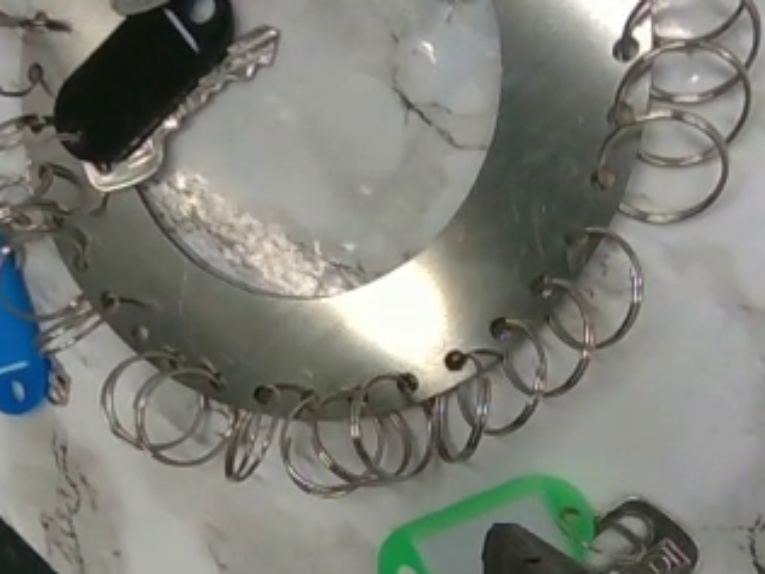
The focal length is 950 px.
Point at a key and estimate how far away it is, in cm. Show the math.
Location: (255, 52)
Opposite edges: (95, 187), (277, 42)
Span in pixels = √((277 - 95)² + (187 - 42)²) = 233 px
True span ≈ 5.3 cm
Distance = focal length · true span / span in pixels = 950 · 5.3 / 233 = 21.6 cm
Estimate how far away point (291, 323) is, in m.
0.211
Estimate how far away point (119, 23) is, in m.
0.208
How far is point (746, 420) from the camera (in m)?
0.180
